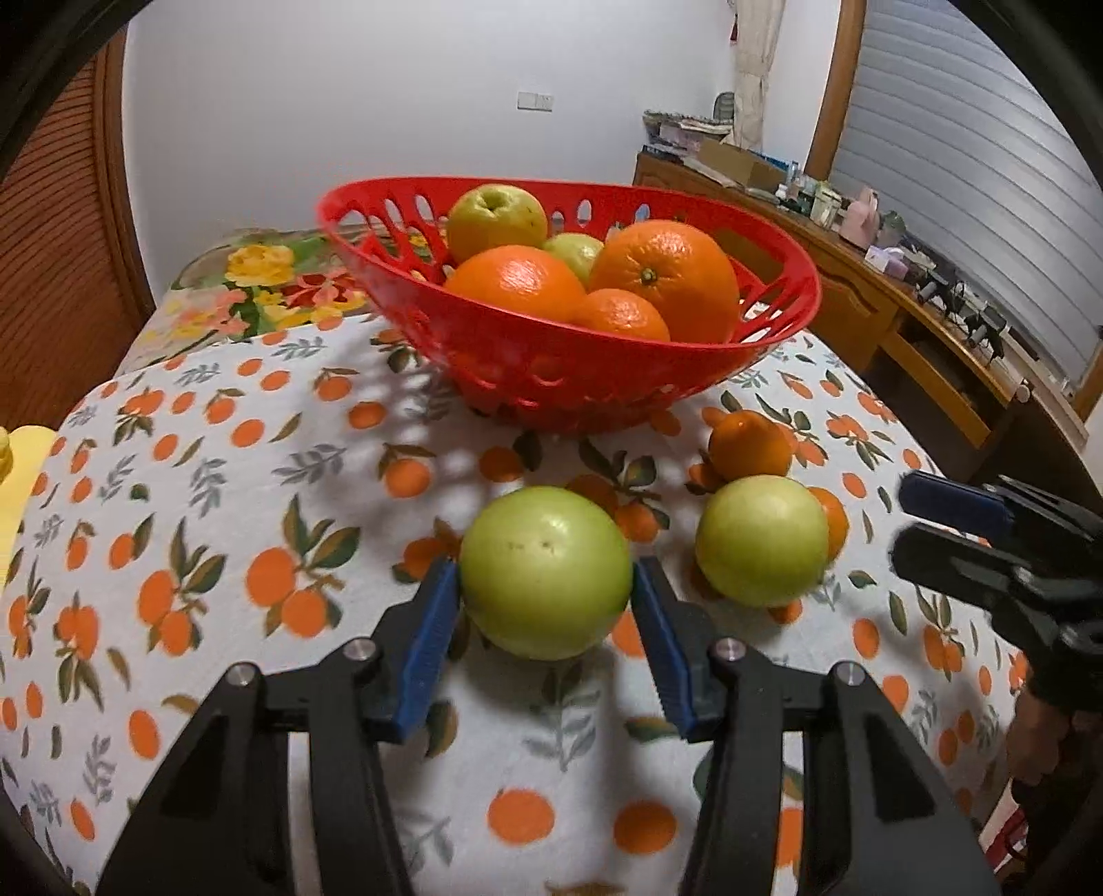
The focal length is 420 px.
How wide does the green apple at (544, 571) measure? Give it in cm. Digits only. 4.6
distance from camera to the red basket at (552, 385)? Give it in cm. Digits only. 14.1
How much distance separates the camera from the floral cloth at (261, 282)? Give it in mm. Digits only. 802
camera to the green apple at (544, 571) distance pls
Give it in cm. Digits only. 9.9
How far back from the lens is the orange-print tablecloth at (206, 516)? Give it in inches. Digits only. 5.8
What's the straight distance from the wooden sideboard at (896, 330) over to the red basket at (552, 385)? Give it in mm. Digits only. 1297
